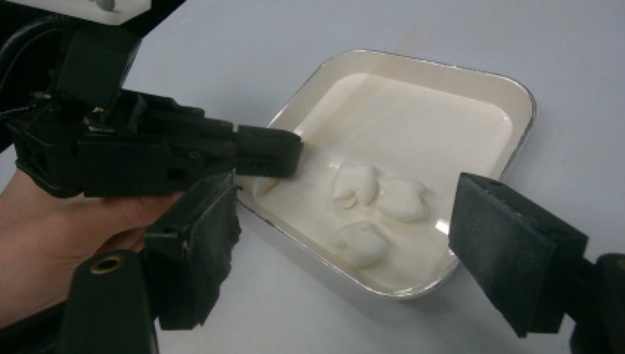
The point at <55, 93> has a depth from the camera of 13.3 centimeters.
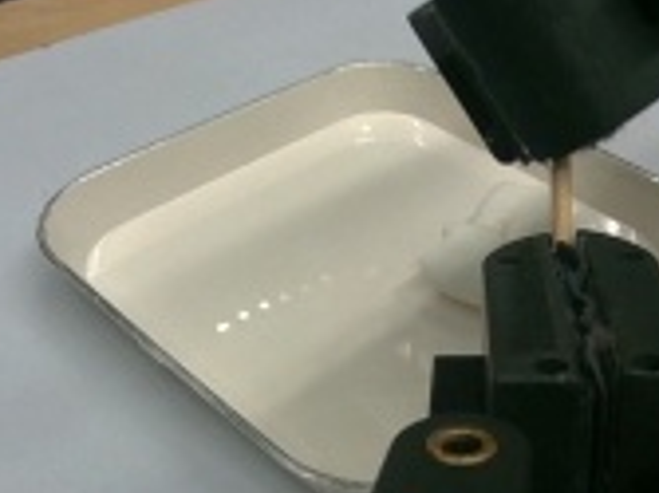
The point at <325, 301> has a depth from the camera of 24.6 centimeters.
